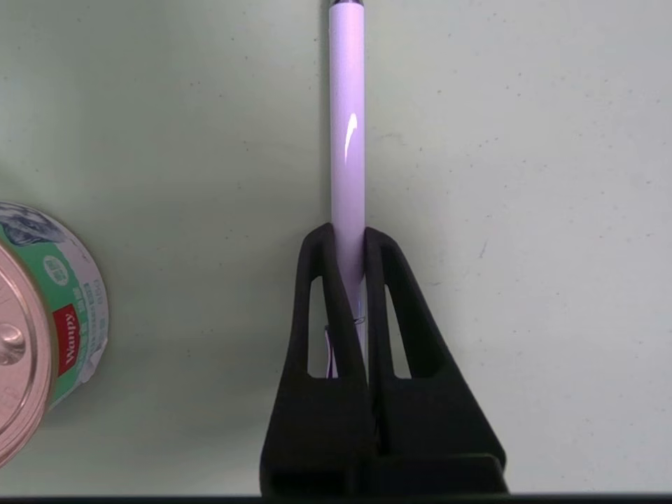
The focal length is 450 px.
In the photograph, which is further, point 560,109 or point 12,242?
point 560,109

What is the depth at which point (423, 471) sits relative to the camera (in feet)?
0.20

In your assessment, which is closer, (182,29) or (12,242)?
(12,242)

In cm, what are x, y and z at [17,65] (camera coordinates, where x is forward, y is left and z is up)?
(11.5, 8.5, 5.0)

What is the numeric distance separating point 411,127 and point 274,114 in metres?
0.04

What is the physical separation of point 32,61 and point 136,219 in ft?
0.16

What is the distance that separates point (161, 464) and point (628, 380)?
14.5 cm

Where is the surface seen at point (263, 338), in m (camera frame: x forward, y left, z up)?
(0.131, 0.021, -0.025)

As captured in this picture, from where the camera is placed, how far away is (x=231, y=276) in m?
0.13

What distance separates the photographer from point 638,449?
0.473 feet

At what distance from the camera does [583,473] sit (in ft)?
0.47

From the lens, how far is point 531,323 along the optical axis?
0.445 feet

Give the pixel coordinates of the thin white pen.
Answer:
(347, 127)

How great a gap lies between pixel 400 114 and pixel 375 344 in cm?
6.6

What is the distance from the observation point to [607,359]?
0.456 feet

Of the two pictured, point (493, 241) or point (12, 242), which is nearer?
point (12, 242)

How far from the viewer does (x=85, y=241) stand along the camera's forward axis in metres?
0.12

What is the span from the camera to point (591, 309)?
13.6 cm
